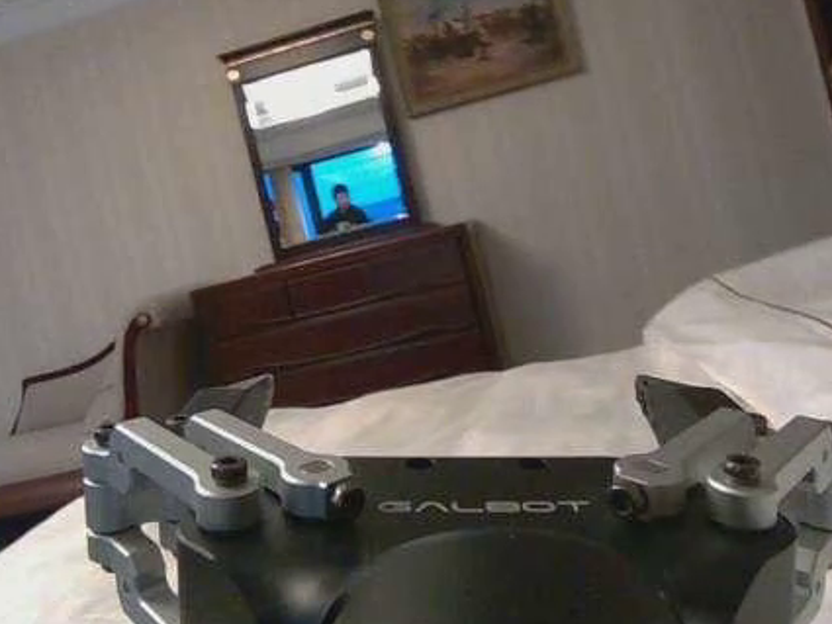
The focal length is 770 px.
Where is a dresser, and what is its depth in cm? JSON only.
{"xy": [386, 312], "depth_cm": 297.0}
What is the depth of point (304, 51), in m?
3.477
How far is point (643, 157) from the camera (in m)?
3.317
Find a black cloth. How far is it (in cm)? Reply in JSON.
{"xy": [353, 214], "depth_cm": 347.6}
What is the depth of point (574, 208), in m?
3.366
